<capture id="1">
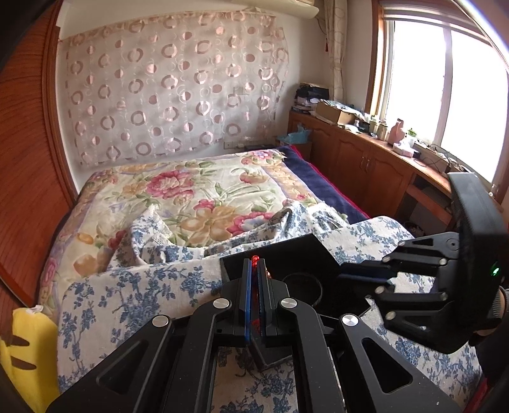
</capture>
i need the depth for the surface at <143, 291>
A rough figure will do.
0.2 m
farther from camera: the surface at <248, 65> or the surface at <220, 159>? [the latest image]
The surface at <248, 65>
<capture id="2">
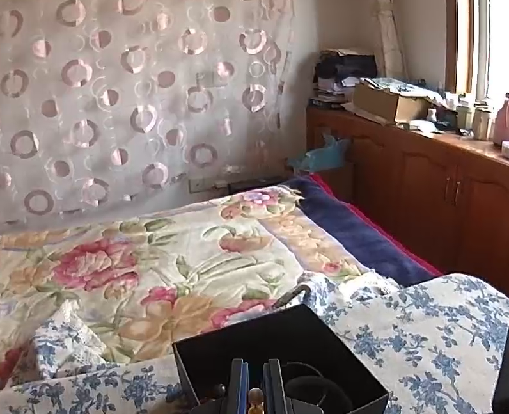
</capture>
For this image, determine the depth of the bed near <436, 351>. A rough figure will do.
0.4 m
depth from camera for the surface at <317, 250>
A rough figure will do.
1.2 m
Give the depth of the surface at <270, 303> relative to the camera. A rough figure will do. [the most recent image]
0.9 m
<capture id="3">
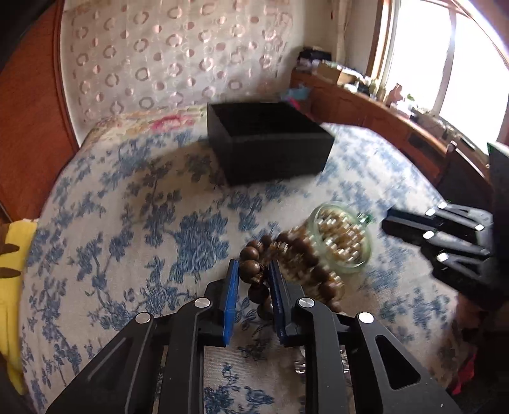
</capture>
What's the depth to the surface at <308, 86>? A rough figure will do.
1.6 m
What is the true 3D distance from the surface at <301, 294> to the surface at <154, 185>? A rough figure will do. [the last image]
0.2 m
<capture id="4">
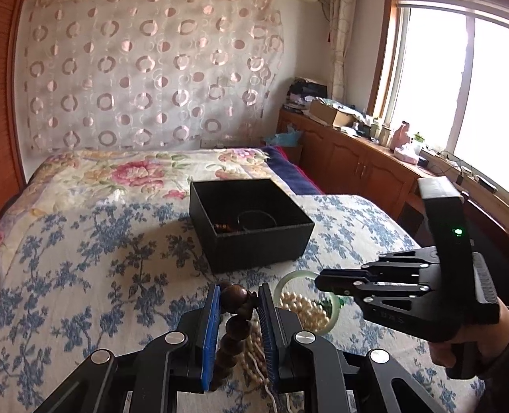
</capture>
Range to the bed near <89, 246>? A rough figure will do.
0.3 m
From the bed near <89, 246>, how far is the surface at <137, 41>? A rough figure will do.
2.0 m
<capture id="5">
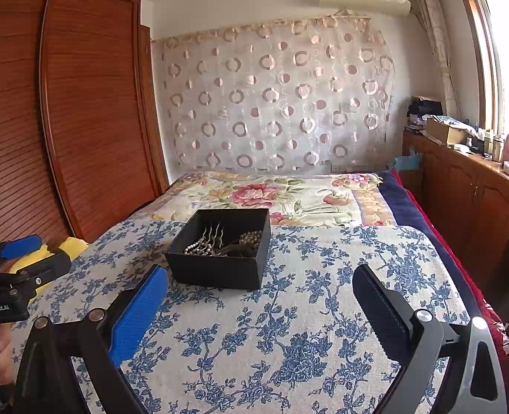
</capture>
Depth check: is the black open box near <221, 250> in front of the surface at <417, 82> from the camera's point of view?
Yes
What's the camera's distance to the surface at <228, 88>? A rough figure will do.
2.0 m
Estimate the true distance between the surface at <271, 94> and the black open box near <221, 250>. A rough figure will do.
1.9 m
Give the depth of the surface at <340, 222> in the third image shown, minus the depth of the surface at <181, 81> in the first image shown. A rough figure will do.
-1.2 m
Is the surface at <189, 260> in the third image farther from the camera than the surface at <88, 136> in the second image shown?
No
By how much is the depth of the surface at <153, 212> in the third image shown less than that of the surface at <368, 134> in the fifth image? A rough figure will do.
1.7 m
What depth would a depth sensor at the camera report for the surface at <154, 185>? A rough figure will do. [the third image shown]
0.2 m
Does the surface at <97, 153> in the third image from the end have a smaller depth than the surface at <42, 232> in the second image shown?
Yes
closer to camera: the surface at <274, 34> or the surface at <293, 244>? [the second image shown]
The surface at <293, 244>
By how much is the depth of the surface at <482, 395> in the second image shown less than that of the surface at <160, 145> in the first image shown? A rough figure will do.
1.4 m
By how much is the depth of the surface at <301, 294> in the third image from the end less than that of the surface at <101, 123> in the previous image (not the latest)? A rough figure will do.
1.6 m
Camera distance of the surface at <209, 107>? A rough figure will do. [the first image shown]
1.7 m
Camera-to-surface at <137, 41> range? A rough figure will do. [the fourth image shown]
1.5 m
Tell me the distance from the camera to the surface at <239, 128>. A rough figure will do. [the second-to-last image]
2.2 m
